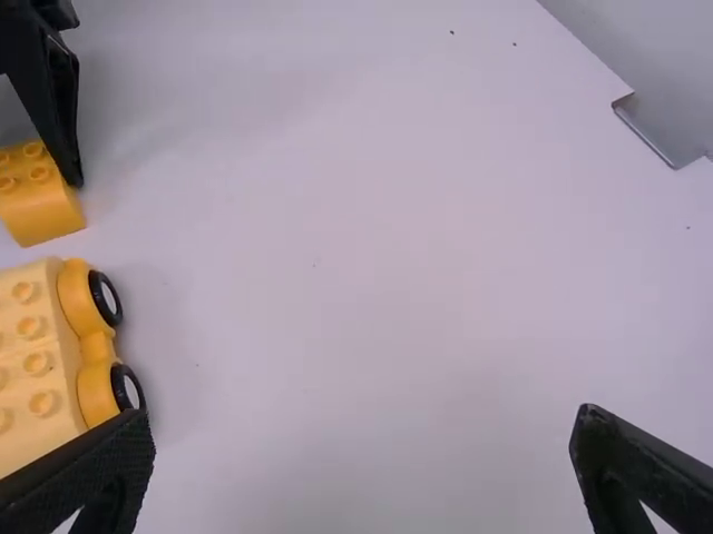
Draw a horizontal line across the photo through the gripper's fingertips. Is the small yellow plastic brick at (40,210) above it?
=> yes
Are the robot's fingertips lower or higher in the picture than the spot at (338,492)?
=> higher
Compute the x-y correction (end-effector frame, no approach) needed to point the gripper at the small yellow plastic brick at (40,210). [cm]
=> left by 16.3 centimetres, then up by 0.5 centimetres
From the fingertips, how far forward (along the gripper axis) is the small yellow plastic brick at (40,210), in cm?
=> 14.0 centimetres
